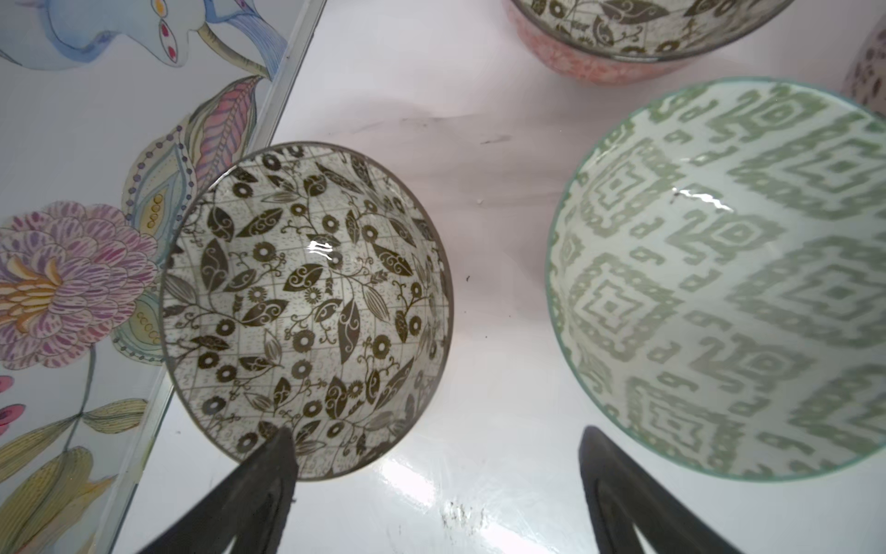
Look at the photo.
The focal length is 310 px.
1. From the wrist camera view, how far is the green-patterned bowl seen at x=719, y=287 from the fingertips?
13.9 centimetres
